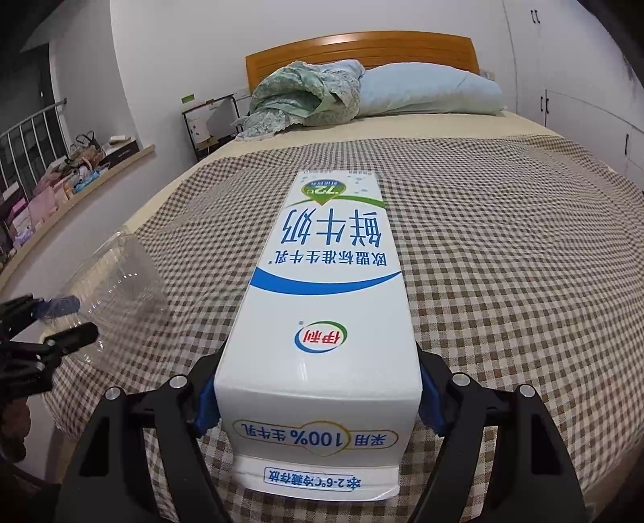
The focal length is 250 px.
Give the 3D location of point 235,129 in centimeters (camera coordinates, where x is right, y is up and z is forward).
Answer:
(-68.5, 109.3, 167.8)

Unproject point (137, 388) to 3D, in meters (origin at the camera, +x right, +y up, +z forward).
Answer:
(-0.167, -0.111, 0.159)

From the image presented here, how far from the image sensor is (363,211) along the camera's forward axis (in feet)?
0.543

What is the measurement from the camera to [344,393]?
7.0 centimetres

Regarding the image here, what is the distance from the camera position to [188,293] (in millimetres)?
247

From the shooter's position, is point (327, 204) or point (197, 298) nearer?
point (327, 204)

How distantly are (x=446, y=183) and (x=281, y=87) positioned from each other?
0.873 meters

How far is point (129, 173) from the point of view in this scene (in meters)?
1.074

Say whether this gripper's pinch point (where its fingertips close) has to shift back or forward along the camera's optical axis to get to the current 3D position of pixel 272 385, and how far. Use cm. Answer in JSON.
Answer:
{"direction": "back", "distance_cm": 5.7}

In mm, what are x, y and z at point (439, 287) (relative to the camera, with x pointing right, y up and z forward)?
(101, -18, 194)

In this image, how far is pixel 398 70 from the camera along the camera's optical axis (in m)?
0.932

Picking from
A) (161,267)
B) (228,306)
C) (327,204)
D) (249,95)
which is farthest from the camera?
(249,95)

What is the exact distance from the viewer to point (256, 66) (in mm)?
1359

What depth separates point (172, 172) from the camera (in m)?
1.445

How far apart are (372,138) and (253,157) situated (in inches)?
13.76

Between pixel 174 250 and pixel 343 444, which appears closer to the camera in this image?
pixel 343 444

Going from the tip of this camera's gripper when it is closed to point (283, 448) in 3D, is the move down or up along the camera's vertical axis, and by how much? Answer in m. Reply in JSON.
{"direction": "down", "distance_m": 0.030}

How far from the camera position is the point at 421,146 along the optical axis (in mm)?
520

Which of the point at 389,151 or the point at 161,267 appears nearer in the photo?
the point at 161,267

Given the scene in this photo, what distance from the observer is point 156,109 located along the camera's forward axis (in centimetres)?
118.4

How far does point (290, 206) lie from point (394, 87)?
1.154 m

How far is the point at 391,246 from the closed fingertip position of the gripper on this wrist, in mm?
61

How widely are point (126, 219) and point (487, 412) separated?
1610mm

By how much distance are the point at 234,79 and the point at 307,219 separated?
6.648 feet

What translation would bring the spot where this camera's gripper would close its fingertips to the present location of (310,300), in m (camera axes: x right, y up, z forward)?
(-0.006, 0.022, -0.026)

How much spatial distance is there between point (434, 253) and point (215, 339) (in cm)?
21.8

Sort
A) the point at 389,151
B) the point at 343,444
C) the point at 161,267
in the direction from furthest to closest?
the point at 389,151
the point at 161,267
the point at 343,444
